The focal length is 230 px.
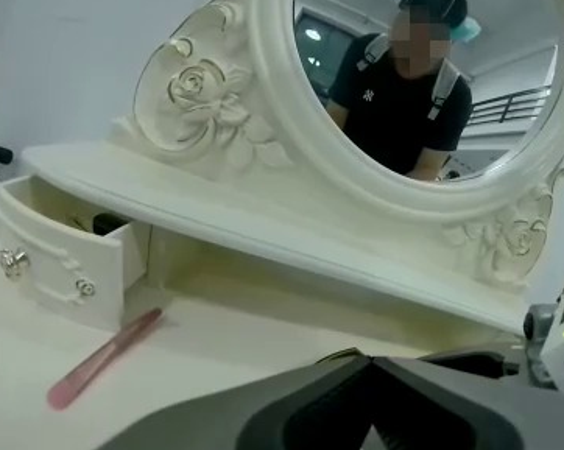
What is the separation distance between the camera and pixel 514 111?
8.029ft

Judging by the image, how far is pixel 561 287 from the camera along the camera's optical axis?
31.6 cm

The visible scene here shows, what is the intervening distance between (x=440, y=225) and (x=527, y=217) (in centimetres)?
17.4

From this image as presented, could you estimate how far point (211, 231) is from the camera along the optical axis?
0.598 ft

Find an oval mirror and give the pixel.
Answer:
[427, 28]

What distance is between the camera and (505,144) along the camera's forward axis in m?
2.606

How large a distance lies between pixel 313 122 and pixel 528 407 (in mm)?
278

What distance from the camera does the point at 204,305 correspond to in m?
0.229

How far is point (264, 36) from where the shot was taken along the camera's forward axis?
233 mm

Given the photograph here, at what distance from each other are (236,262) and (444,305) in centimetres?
25.3

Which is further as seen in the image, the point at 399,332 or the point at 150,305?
the point at 399,332

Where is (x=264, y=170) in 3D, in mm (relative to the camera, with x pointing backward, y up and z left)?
(-288, 64, 23)

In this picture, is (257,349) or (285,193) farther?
(285,193)

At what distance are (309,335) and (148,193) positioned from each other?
0.195m

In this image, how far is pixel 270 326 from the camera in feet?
0.749

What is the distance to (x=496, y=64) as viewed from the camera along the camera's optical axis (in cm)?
255.3

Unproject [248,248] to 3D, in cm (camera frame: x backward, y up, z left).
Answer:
(-18.5, -1.7, 2.6)

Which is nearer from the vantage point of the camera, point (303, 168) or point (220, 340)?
point (220, 340)
